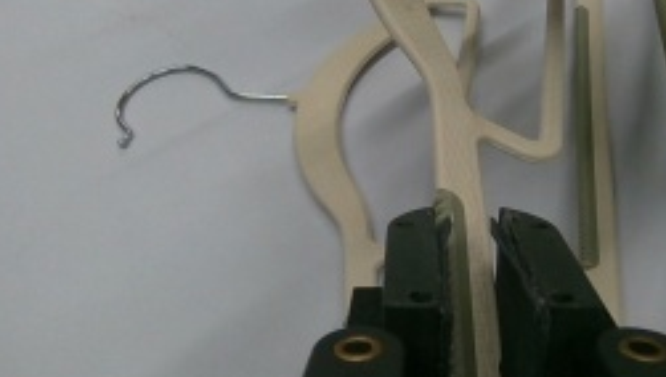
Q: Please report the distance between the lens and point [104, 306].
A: 0.20 metres
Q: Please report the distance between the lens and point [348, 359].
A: 0.07 metres
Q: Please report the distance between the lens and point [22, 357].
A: 0.20 metres
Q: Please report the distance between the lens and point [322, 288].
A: 0.20 metres
